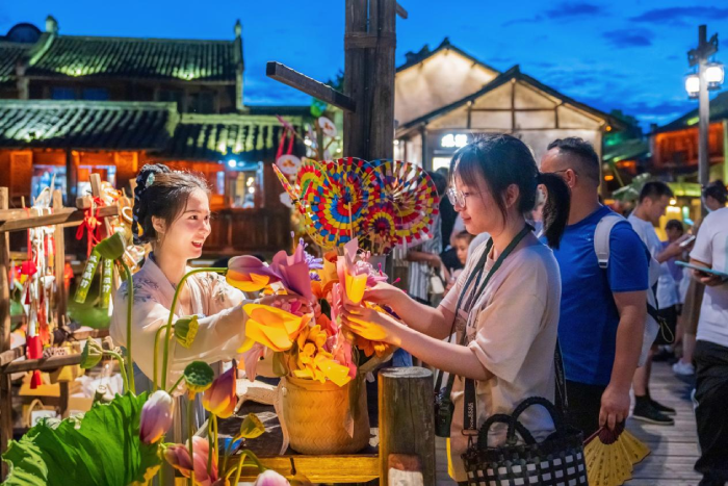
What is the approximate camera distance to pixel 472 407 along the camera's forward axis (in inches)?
76.3

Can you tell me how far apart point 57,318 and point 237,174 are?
1294 centimetres

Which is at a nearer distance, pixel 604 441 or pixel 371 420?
pixel 371 420

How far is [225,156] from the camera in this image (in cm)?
1705

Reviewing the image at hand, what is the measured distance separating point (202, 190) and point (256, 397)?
773mm

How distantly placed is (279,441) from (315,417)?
25cm

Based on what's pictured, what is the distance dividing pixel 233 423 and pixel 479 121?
16128 millimetres

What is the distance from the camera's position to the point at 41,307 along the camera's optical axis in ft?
16.6

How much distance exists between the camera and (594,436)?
109 inches

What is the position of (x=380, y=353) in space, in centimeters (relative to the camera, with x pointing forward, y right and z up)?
(185, 4, -31)

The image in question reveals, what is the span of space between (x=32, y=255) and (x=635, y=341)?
14.6 feet

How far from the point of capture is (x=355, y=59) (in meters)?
3.63

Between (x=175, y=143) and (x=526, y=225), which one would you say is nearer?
(x=526, y=225)

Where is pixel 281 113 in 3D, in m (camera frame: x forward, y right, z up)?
(18.47, -2.29, 3.57)

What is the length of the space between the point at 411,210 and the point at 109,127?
15.8 meters

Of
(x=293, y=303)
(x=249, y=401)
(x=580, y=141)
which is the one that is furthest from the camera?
(x=580, y=141)

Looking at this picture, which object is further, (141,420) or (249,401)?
(249,401)

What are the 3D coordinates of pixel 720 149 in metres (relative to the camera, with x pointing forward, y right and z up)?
(27.33, 14.59, 3.83)

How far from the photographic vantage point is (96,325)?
537 inches

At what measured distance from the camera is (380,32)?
3.57 metres

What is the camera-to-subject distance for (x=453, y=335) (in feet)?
7.14

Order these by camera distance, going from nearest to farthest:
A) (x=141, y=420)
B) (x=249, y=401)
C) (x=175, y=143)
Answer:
(x=141, y=420) < (x=249, y=401) < (x=175, y=143)

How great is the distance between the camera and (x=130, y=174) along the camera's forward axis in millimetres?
17391
